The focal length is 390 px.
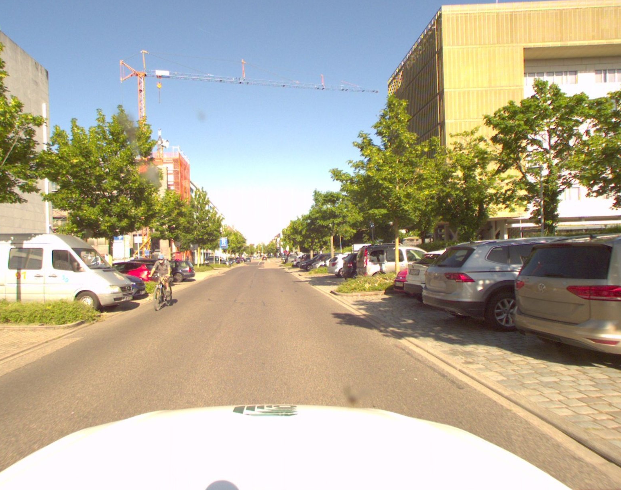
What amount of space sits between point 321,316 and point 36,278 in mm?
8399

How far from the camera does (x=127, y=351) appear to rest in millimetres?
6003

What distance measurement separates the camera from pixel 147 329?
7967 mm

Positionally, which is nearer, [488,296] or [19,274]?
[488,296]

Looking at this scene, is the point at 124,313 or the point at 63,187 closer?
the point at 124,313

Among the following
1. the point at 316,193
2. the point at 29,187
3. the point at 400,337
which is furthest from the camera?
the point at 316,193

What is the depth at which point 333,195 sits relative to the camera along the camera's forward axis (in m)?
29.2

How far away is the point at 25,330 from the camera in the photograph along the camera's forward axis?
316 inches

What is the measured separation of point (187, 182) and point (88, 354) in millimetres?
72193

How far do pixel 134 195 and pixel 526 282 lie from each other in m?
15.8

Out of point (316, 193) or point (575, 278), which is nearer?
point (575, 278)

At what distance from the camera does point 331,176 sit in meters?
16.1

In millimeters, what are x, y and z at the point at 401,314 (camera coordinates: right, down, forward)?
(2072, 1630, 9544)

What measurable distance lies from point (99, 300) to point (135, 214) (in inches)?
269

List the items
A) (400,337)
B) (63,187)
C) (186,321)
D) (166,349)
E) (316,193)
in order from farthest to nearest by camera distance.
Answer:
(316,193)
(63,187)
(186,321)
(400,337)
(166,349)

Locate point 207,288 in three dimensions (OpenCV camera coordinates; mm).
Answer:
(-5121, 2090, 18493)

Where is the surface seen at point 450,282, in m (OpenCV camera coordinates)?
(2.54, 0.70, 7.69)

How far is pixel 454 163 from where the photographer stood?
89.3 feet

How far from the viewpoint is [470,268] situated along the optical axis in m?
7.57

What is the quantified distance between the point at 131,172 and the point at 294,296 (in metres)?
8.83

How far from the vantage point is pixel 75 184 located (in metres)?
15.2

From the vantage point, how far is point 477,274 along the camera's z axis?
7.51 meters

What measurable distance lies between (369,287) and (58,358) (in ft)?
35.8
